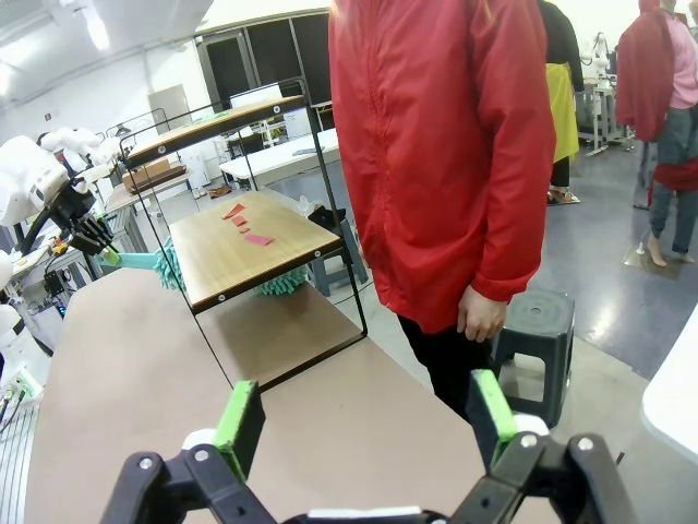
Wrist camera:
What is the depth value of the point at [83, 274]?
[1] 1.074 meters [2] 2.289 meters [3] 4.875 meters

2

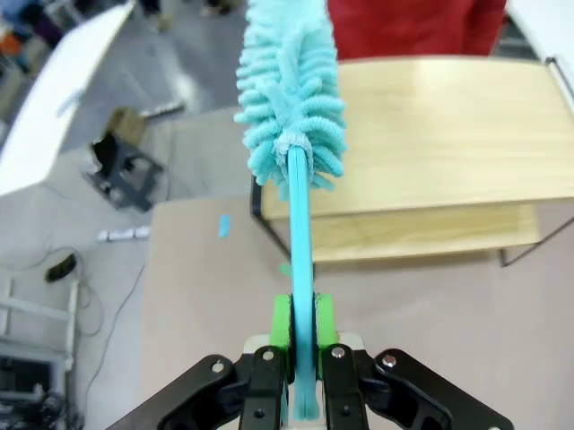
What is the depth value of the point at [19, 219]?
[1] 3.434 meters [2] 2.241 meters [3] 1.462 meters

2

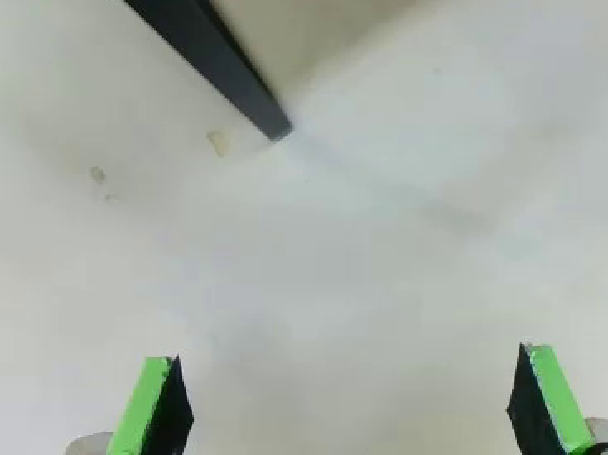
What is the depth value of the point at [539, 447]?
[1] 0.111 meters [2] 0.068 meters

1

